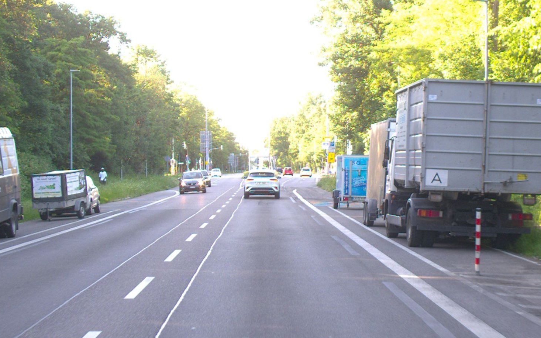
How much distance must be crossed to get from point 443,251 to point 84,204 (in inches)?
846

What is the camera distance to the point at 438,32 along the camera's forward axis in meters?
74.1

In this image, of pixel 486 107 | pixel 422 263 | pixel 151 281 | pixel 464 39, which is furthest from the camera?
pixel 464 39

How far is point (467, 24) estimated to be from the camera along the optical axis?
246ft

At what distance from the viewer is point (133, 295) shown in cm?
1516

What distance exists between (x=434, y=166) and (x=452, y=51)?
44.1 metres

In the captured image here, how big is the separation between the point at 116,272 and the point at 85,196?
24.6m

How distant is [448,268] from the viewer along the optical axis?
774 inches

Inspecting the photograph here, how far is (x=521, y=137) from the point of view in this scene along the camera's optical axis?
913 inches

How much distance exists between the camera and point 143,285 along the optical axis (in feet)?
53.2

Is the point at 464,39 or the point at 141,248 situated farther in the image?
the point at 464,39

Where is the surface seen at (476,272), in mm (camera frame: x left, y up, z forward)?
(-3049, -1523, 18681)

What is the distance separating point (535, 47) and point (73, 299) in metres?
28.6

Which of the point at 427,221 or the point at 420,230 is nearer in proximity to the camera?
the point at 427,221

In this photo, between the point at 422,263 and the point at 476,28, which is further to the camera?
the point at 476,28

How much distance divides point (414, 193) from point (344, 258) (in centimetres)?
744

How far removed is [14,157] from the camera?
30349mm

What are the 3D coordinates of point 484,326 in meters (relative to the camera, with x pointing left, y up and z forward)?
(-2.09, -1.53, 12.35)

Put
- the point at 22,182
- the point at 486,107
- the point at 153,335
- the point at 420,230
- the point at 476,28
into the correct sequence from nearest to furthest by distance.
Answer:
1. the point at 153,335
2. the point at 486,107
3. the point at 420,230
4. the point at 22,182
5. the point at 476,28

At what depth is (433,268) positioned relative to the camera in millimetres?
19427

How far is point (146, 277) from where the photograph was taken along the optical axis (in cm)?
1762

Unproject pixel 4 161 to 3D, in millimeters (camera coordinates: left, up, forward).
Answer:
(6108, 181, 29058)

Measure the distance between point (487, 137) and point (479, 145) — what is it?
21 centimetres
